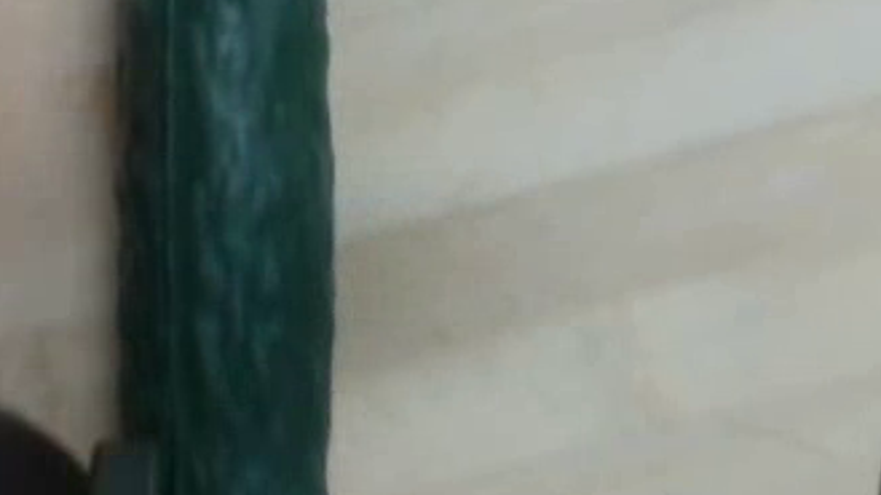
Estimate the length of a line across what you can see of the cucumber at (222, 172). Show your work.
True size ≈ 3.8 cm
Opposite edges: (119, 172), (333, 172)
Size in the image = 333 − 119 = 214 px
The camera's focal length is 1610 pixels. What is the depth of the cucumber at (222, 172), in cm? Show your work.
Distance = focal length × true size / size in the image = 1610 × 3.8 / 214 = 28.6 cm
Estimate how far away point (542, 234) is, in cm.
31.1
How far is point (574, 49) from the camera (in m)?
0.319
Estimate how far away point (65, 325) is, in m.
0.313
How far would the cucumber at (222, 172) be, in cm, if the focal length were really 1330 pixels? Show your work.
Distance = focal length × true size / size in the image = 1330 × 3.8 / 214 = 23.6 cm
